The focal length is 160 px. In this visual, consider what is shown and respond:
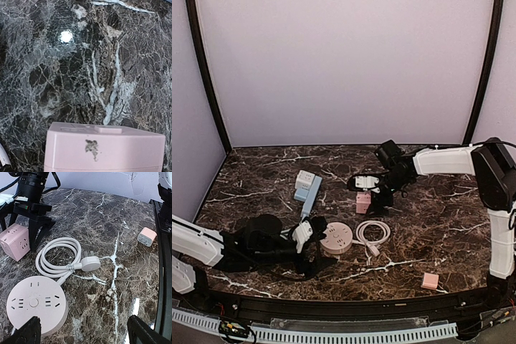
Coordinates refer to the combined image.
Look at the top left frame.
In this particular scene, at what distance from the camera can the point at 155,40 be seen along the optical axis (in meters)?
0.15

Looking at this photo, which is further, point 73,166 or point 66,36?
point 66,36

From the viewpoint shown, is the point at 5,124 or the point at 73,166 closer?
the point at 73,166

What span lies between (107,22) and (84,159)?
12.1 centimetres

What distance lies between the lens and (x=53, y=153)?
60mm

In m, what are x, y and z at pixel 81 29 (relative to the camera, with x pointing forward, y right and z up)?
(0.134, -0.004, 0.050)

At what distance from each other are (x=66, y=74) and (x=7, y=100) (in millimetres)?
51

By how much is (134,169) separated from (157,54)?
11.6cm

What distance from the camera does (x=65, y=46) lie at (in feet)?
0.42

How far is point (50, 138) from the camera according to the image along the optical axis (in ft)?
0.21

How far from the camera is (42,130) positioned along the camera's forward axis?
0.12 metres

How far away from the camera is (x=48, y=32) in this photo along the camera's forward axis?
0.13m

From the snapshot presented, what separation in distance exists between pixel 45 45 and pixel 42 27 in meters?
0.02

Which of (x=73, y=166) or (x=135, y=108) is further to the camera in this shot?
(x=135, y=108)

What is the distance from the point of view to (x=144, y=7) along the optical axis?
152 millimetres

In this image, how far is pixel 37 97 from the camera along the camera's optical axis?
0.392ft

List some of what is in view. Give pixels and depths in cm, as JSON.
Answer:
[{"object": "cube", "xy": [104, 163], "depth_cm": 6.3}]

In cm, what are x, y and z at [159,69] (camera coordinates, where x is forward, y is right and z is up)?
(14.2, 7.1, 1.7)
